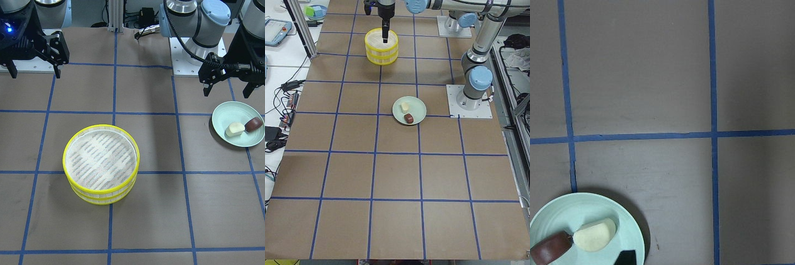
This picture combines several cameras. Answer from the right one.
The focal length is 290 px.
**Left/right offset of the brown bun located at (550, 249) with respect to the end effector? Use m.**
Maybe 0.255 m to the left.

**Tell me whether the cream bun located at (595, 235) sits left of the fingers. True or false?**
True

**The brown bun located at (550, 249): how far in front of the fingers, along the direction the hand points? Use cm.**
29.5 cm forward.

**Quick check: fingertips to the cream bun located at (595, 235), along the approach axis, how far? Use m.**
That'd be 0.297 m.

